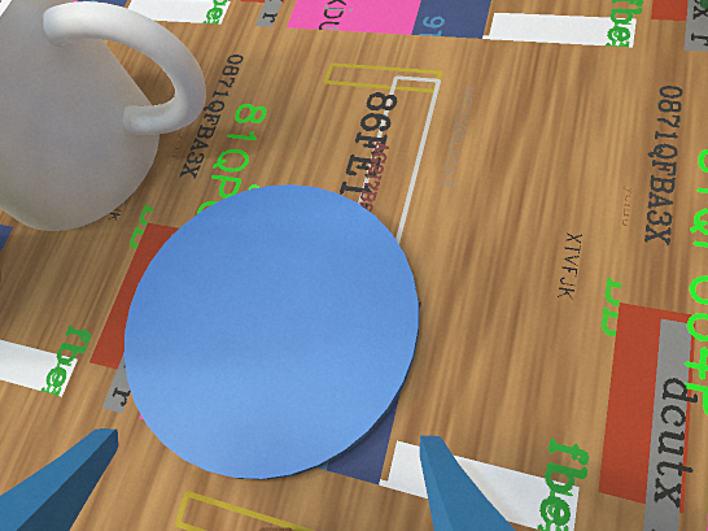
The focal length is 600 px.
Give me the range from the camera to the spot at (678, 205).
18.3 centimetres
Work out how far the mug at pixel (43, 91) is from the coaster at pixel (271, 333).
9.9 centimetres
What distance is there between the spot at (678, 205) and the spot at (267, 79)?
15.2 centimetres
